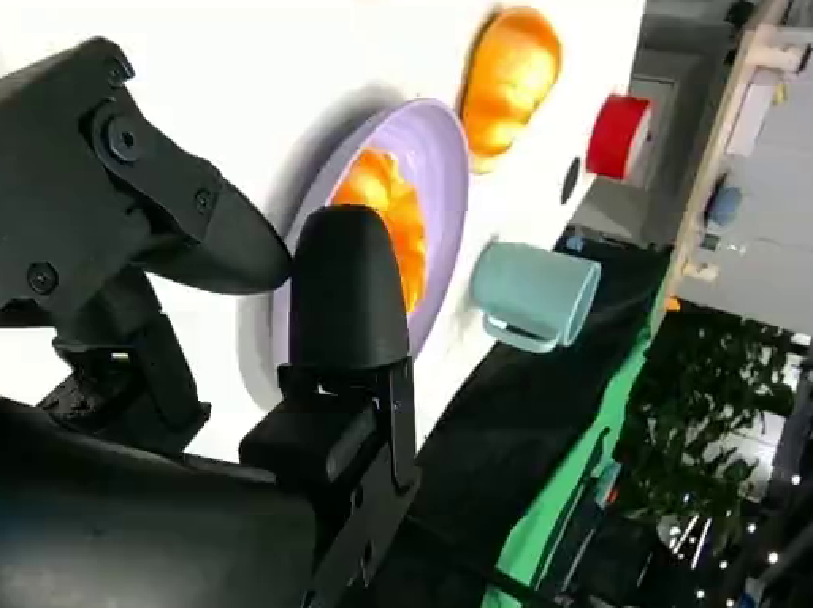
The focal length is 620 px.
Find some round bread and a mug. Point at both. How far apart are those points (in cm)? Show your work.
Round bread: at (511, 73), depth ~ 39.2 cm
Mug: at (531, 295), depth ~ 53.4 cm
Offset across the image ~ 13.8 cm
Depth offset = 53.4 - 39.2 = 14.2 cm
Total distance = sqrt(offset across the image**2 + depth offset**2) = sqrt(13.8**2 + 14.2**2) = 19.8 cm
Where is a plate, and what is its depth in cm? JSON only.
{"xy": [444, 141], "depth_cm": 37.0}
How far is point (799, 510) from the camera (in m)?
3.88
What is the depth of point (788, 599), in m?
3.88
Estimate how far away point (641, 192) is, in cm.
215.3
